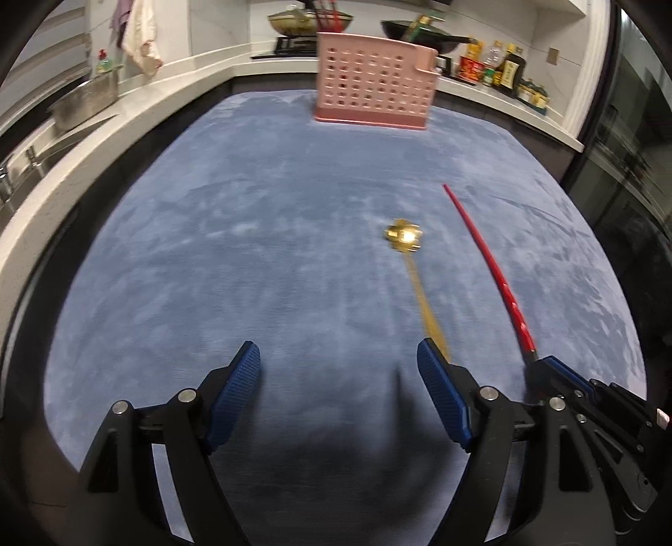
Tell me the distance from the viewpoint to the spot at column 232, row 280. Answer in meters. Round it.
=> 0.17 meters
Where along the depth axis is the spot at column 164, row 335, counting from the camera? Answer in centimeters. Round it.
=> 14 centimeters
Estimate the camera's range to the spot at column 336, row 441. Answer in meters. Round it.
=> 0.12 meters
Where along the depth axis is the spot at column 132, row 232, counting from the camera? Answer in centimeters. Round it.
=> 20 centimeters
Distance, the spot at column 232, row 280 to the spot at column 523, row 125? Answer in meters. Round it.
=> 1.01 meters
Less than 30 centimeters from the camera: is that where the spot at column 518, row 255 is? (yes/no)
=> yes
